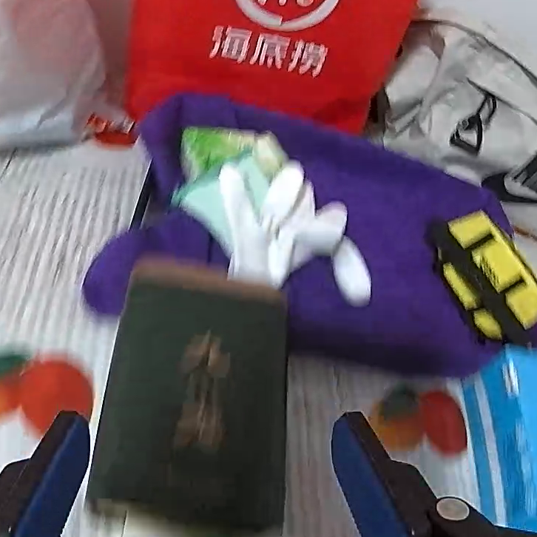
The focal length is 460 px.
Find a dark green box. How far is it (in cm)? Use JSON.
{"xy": [197, 403], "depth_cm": 18.3}
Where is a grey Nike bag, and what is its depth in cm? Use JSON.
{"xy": [507, 144], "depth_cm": 35.3}
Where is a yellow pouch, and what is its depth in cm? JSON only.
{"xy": [489, 270], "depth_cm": 32.7}
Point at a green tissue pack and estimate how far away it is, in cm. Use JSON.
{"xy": [211, 155], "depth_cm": 32.1}
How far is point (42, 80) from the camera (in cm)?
28.3
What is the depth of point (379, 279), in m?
0.33
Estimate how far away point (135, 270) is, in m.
0.22
